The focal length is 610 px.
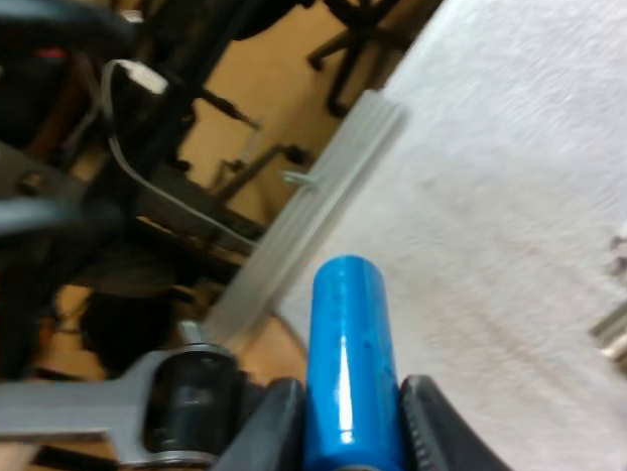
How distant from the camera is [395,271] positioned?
57.2 cm

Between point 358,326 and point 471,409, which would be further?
point 471,409

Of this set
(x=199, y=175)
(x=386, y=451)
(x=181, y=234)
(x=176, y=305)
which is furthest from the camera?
(x=199, y=175)

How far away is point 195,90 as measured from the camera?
1139mm

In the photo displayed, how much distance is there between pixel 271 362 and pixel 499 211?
287 millimetres

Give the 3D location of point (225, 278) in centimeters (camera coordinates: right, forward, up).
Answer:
(-25.2, 175.3, -12.4)

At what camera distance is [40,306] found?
1162 mm

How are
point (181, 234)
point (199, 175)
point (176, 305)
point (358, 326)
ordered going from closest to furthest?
point (358, 326), point (181, 234), point (176, 305), point (199, 175)

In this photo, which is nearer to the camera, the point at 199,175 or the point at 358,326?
the point at 358,326

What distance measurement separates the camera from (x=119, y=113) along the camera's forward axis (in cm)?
112.1

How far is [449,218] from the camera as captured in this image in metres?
0.553

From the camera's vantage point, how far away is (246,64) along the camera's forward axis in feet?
8.678

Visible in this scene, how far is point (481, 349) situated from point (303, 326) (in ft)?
0.713

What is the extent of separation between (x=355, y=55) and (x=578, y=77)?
1448 millimetres

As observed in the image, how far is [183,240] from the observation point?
5.683 ft

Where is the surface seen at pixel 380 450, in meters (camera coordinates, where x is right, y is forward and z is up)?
(0.009, 0.080, -0.028)

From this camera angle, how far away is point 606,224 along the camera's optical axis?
1.463 ft

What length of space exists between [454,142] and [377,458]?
54.1 cm

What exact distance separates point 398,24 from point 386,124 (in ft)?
4.353

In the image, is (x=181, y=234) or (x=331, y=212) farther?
(x=181, y=234)

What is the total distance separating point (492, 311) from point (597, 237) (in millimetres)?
93

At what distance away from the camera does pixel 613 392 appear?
1.260 feet

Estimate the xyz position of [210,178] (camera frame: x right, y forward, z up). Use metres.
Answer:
(-0.398, 2.378, 0.222)
